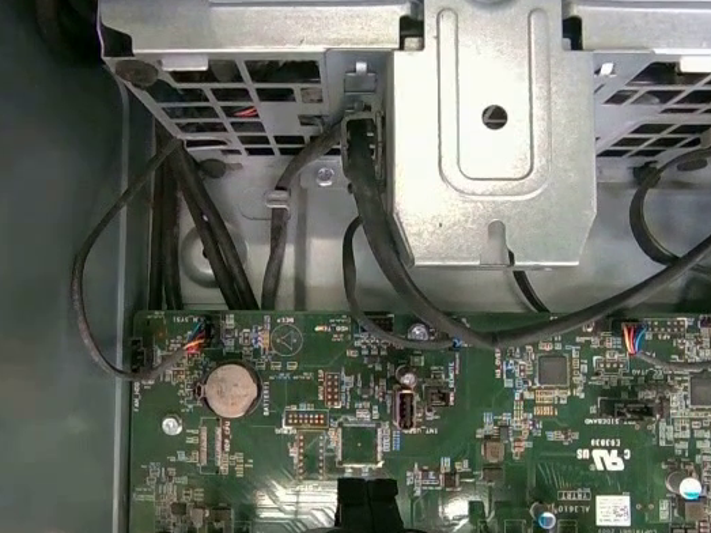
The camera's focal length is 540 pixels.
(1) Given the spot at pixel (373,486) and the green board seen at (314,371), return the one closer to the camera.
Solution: spot at pixel (373,486)
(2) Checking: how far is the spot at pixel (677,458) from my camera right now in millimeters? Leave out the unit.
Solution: 204
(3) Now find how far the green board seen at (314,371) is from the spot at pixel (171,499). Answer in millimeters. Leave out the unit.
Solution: 74
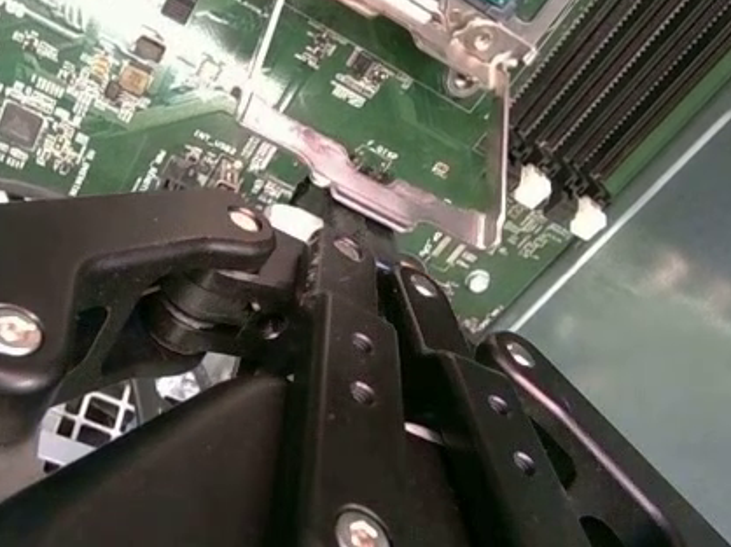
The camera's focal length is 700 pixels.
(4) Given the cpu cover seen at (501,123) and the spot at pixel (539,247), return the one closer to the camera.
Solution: cpu cover seen at (501,123)
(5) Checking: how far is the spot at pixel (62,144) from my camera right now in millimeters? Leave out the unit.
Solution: 190
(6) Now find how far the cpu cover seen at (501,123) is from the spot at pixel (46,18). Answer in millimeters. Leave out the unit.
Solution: 124
